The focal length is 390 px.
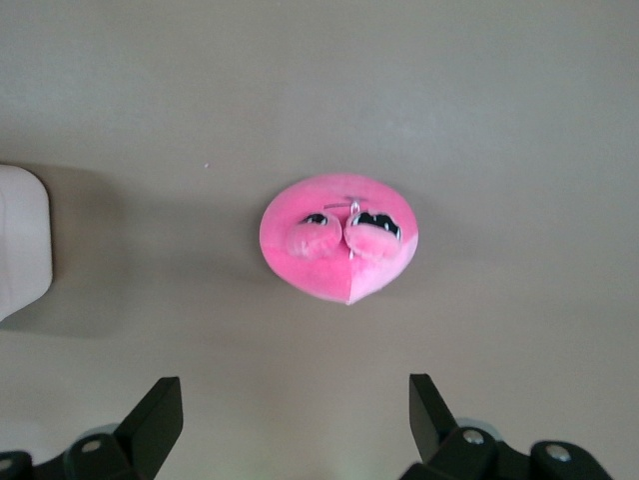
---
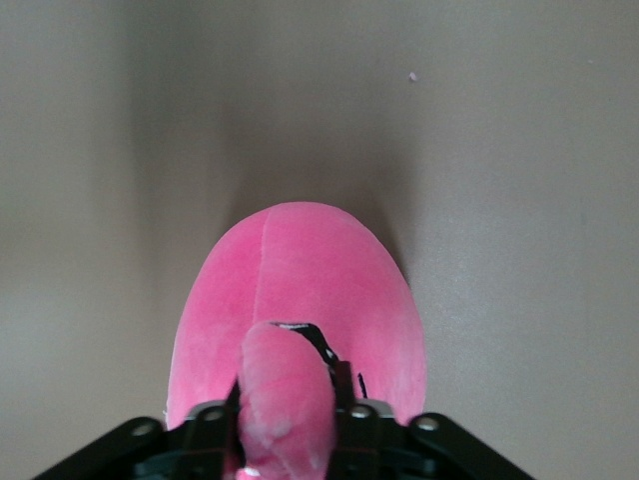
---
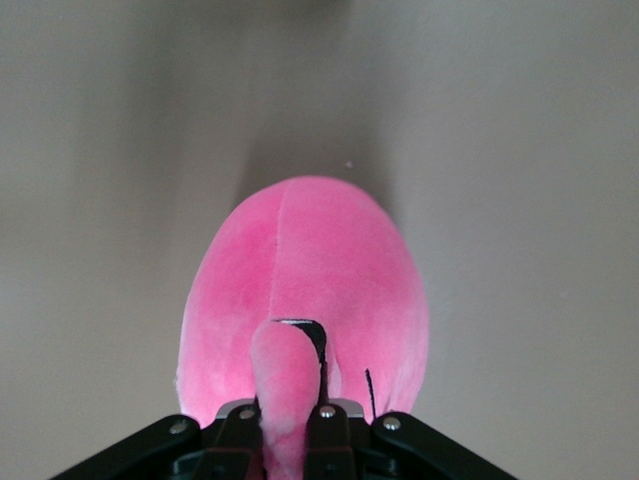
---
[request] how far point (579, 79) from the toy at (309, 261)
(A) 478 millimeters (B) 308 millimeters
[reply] (B) 308 millimeters
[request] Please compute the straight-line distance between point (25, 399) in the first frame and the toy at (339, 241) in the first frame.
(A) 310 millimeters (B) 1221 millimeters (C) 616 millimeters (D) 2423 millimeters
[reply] (C) 616 millimeters
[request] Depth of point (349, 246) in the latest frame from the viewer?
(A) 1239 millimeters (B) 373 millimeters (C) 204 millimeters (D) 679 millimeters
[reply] (C) 204 millimeters
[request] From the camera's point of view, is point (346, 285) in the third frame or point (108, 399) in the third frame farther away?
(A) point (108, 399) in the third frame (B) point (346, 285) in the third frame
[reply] (A) point (108, 399) in the third frame
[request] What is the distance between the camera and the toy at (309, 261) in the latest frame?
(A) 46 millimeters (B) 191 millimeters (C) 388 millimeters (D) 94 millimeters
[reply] (B) 191 millimeters
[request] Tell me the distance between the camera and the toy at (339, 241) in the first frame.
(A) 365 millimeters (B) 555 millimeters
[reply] (A) 365 millimeters
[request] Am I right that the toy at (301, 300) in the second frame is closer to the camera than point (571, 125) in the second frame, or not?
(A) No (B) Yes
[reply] (B) Yes
